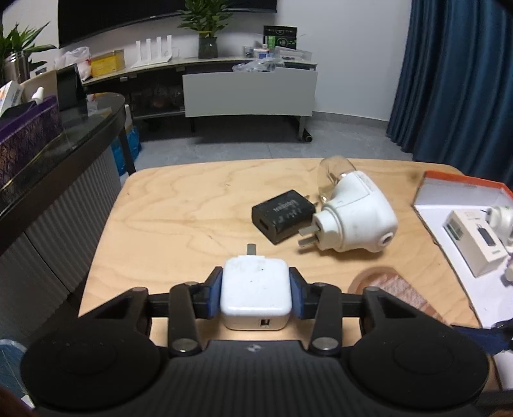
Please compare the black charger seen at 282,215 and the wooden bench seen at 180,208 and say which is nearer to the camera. The black charger, by the look of it.
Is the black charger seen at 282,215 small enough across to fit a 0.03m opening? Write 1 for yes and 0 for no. 0
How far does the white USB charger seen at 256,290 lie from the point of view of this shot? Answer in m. 0.129m from the camera.
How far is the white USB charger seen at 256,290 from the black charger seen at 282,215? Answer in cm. Straight line: 8.2cm.
